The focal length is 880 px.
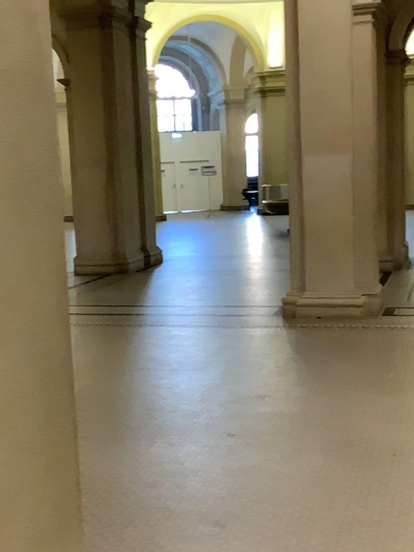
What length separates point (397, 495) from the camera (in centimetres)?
423

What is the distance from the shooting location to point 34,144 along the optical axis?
172 cm

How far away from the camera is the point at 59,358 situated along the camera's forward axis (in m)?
1.94

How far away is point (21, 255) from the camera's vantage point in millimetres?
1748

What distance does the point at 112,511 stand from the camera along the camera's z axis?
4155mm

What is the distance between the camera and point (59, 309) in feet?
6.30
